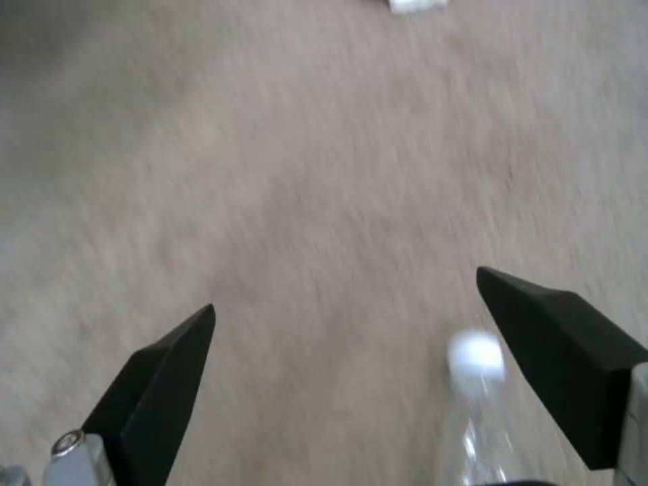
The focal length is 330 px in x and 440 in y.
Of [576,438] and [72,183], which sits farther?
[72,183]

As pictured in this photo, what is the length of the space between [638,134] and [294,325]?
0.349 meters

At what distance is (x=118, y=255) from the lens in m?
0.246

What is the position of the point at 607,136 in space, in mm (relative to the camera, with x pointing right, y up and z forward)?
(268, 71, 309)

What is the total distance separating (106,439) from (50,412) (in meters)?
0.191

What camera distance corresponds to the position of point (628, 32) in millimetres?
363

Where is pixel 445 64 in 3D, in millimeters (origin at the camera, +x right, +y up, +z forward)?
(123, 131, 333)

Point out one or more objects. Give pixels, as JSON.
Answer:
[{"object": "clear bottle", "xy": [476, 398]}]

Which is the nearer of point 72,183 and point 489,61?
point 72,183

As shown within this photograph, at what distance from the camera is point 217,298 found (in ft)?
0.781

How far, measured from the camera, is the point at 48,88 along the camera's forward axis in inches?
11.75

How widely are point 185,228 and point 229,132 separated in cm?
7.6

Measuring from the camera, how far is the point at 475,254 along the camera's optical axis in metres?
0.260

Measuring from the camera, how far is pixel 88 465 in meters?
0.067

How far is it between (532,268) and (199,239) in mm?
260

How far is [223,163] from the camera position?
0.279m

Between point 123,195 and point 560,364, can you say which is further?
point 123,195

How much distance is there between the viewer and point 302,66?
0.322 meters
